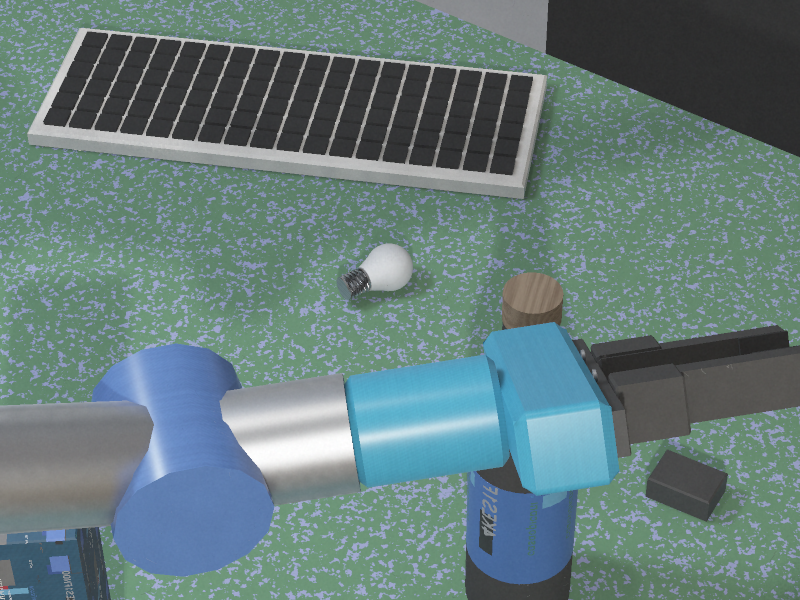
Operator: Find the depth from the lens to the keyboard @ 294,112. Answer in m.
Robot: 1.46 metres
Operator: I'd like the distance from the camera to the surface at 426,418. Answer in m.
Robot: 0.79 metres
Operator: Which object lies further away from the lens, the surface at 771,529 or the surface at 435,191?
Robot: the surface at 435,191
